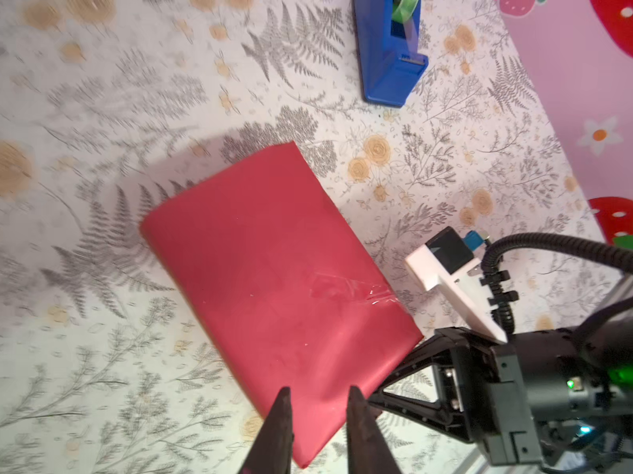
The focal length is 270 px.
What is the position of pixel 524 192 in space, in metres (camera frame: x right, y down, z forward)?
(0.340, -0.066, 0.430)

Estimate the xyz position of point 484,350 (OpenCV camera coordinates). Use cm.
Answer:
(12.1, 7.7, 18.6)

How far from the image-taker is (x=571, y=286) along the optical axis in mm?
427

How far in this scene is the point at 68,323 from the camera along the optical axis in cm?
22.0

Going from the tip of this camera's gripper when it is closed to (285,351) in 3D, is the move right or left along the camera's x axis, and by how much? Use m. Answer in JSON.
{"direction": "left", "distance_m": 0.023}

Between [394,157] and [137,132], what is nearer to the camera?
[137,132]

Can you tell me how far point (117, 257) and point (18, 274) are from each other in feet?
0.221

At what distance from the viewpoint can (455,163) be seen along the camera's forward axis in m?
0.392

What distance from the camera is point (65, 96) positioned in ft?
0.826

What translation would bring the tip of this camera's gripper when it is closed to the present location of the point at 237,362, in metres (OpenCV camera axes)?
(-0.055, 0.026, 0.089)

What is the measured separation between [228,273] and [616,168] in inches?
27.09

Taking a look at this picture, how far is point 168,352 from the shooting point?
23.7cm

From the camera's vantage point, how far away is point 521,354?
18.4 cm

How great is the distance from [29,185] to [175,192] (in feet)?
0.360

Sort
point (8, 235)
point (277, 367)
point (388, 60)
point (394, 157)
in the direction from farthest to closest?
point (394, 157), point (388, 60), point (8, 235), point (277, 367)

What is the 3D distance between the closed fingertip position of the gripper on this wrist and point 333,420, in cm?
11.1

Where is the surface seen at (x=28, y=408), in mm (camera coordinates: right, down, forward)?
(-221, 123, 202)

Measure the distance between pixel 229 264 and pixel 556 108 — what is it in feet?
2.193

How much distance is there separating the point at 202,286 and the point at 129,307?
0.332 ft

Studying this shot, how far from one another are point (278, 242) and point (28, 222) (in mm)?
211

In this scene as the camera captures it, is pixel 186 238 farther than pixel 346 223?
No

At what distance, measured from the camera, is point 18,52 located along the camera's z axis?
0.812 ft

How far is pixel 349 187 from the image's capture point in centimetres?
32.7

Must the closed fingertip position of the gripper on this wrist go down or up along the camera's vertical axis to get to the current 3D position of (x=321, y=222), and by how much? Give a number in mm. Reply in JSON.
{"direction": "up", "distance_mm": 65}

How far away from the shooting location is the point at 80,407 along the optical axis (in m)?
0.211

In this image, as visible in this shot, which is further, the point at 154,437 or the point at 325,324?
the point at 154,437

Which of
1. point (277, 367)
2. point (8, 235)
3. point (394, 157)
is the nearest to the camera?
point (277, 367)
